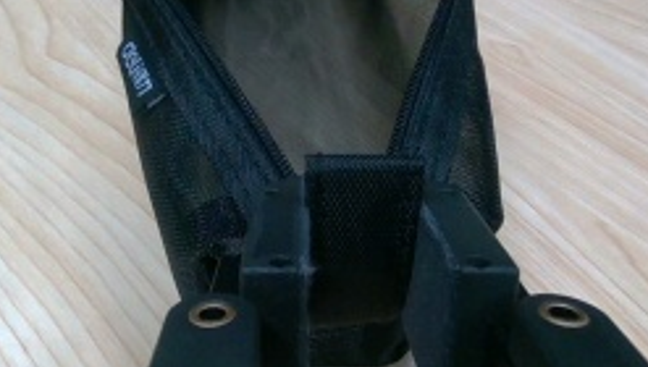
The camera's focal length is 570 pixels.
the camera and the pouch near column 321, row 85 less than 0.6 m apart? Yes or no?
Yes.
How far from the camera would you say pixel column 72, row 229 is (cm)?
17.3 cm.
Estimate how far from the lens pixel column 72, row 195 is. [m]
Approximately 0.181 m.
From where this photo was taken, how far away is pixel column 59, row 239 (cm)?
The camera is 17.0 cm from pixel column 59, row 239.
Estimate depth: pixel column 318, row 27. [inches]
Around 10.1 in.
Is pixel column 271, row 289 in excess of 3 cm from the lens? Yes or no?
Yes.
